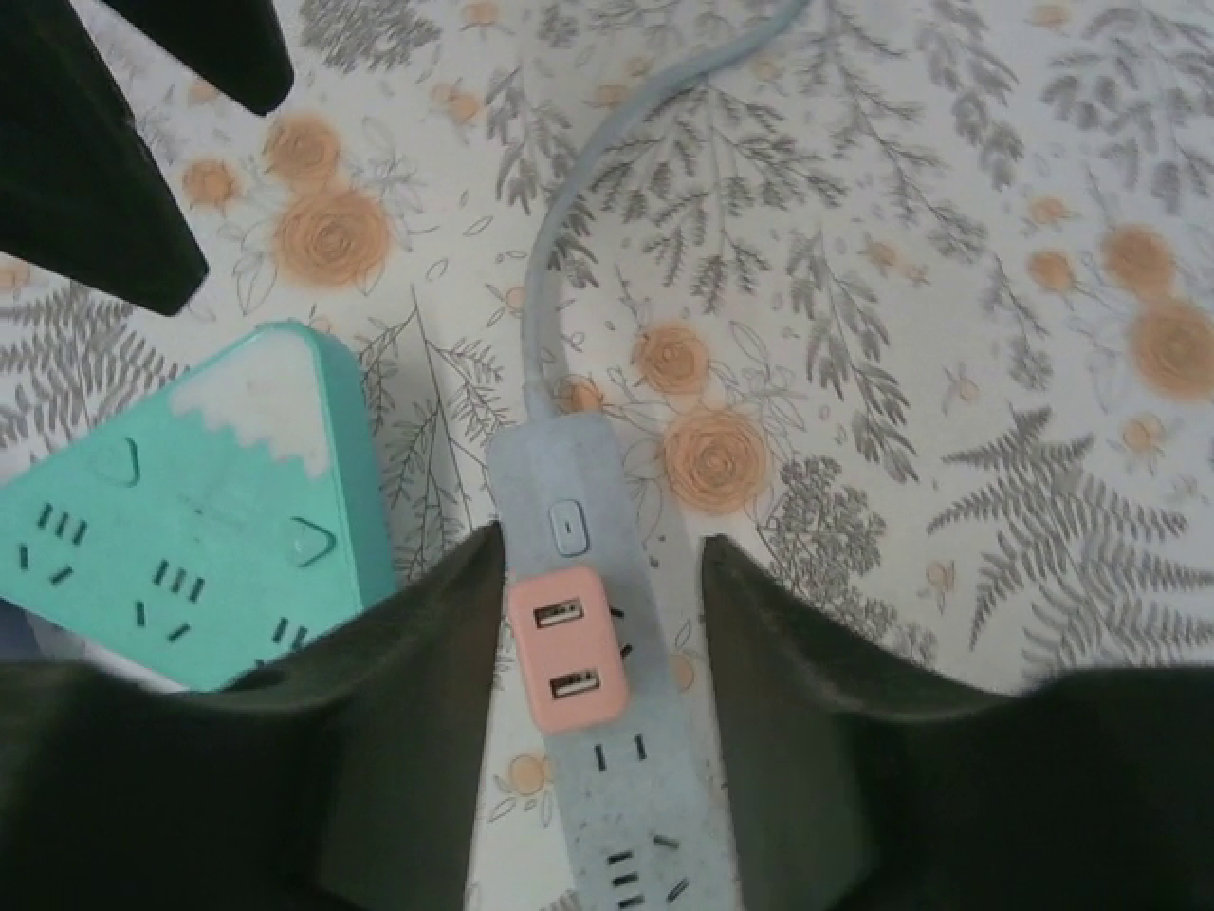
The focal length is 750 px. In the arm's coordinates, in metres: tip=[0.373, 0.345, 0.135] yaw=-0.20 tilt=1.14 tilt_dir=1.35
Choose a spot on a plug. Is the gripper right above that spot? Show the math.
Plug: pixel (571, 663)
Where the gripper would land: (594, 575)
Gap right in the image: about -0.006 m
Gap up in the image: about -0.023 m
Image right, in the arm's axes = (cos(yaw), sin(yaw)) = (cos(-0.20), sin(-0.20)) = (0.980, -0.199)
Image up, in the arm's axes = (-sin(yaw), cos(yaw)) = (0.199, 0.980)
Move = gap right * image right + gap up * image up = -0.006 * (0.980, -0.199) + (-0.023) * (0.199, 0.980) = (-0.010, -0.021) m
Goal = tip + move = (0.373, 0.345) + (-0.010, -0.021) = (0.363, 0.324) m
Distance to move = sqrt((-0.010)^2 + (-0.021)^2) = 0.023 m
Lined up (within 0.02 m)? 0.023 >= 0.02, so no
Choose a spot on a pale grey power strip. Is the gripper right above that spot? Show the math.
Pale grey power strip: pixel (647, 836)
Where the gripper would land: (594, 575)
Gap right in the image: about 0.019 m
Gap up in the image: about -0.073 m
Image right, in the arm's axes = (cos(yaw), sin(yaw)) = (cos(-0.20), sin(-0.20)) = (0.980, -0.199)
Image up, in the arm's axes = (-sin(yaw), cos(yaw)) = (0.199, 0.980)
Move = gap right * image right + gap up * image up = 0.019 * (0.980, -0.199) + (-0.073) * (0.199, 0.980) = (0.004, -0.075) m
Goal = tip + move = (0.373, 0.345) + (0.004, -0.075) = (0.377, 0.270) m
Distance to move = sqrt(0.004^2 + (-0.075)^2) = 0.075 m
Lined up (within 0.02 m)? 0.075 >= 0.02, so no
